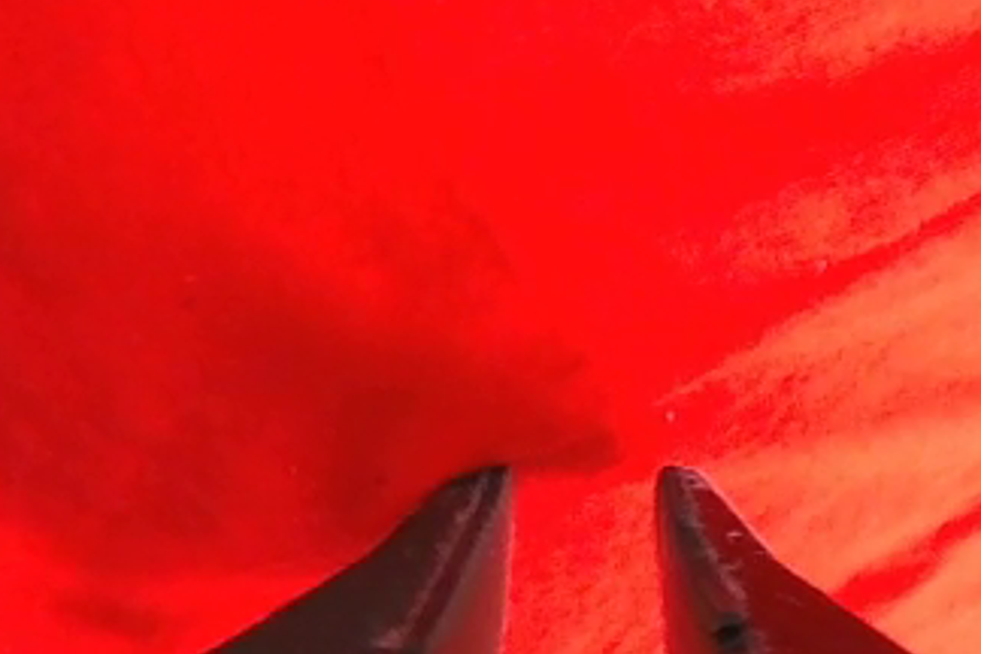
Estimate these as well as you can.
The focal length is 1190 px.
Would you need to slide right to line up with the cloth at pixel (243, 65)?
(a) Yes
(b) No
(b)
